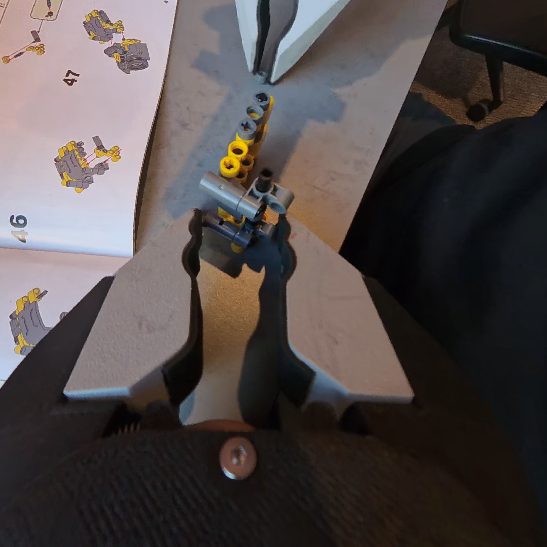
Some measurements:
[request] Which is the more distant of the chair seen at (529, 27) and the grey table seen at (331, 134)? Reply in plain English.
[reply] The chair is further away.
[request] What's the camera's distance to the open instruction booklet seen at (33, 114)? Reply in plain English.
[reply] The open instruction booklet seen at (33, 114) sits about 13.7 centimeters away.
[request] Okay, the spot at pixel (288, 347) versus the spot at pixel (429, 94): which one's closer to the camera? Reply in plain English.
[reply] The spot at pixel (288, 347) is the nearer one.
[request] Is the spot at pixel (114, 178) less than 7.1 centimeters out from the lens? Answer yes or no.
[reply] No.
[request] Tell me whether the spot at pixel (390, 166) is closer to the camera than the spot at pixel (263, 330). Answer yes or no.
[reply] No.
